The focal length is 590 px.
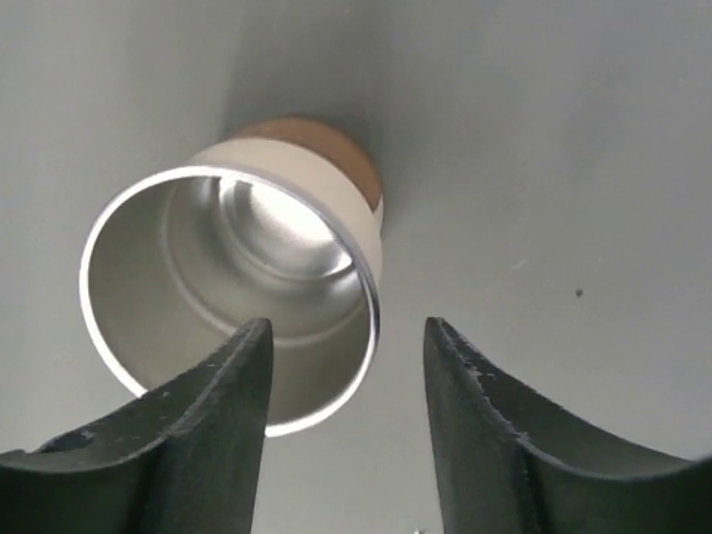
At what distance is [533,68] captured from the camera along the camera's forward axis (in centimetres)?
18.9

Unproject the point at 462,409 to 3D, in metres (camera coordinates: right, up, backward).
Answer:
(0.018, -0.024, -0.099)

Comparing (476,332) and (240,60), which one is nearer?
(240,60)

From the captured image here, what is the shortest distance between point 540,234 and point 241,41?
0.126 metres

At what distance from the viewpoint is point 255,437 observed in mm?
125

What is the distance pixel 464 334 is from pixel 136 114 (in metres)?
0.151

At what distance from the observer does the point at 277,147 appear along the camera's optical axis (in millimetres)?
154

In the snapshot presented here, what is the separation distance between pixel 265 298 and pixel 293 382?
0.054m

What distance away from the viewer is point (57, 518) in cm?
4.8

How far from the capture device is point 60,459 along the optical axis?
0.212ft

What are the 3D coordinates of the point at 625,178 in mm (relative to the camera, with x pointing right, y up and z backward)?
(94, 31, -200)

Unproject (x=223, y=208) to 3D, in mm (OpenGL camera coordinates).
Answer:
(-51, 22, -225)

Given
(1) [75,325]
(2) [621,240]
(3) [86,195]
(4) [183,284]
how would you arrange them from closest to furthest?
(4) [183,284], (2) [621,240], (3) [86,195], (1) [75,325]

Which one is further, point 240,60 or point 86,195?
point 86,195

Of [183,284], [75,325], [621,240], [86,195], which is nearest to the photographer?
[183,284]

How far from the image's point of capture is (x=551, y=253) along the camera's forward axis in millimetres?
216

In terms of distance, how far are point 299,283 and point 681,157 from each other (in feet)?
0.473

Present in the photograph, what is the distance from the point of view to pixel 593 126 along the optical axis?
0.194 m

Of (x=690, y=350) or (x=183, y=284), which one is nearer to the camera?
(x=183, y=284)

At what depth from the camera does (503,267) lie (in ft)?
0.725

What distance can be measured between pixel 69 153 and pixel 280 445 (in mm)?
156

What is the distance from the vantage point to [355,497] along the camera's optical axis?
28.3 cm

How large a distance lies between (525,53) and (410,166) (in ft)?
0.176
